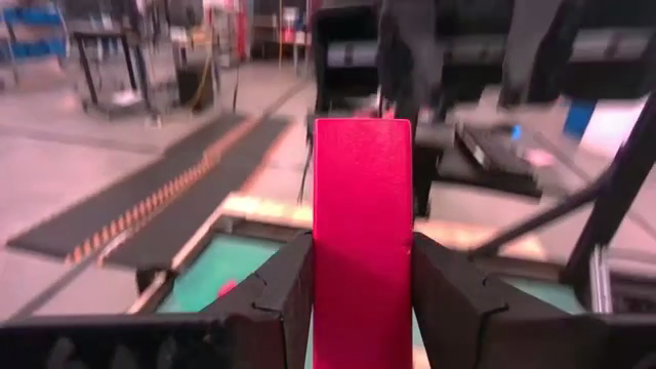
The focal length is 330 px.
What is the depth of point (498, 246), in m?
0.62
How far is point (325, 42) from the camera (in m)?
0.20
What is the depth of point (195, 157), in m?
2.95
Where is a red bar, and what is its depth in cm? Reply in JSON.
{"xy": [363, 147], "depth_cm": 9.9}
